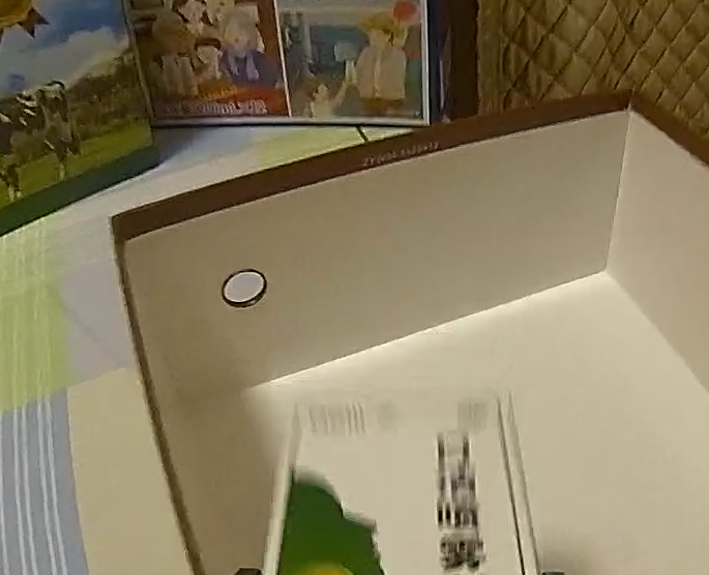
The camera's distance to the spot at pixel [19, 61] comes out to 42.7 cm.
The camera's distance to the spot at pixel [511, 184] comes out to 34.5 cm.
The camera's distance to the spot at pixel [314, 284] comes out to 34.2 cm.
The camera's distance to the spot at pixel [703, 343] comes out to 34.1 cm.
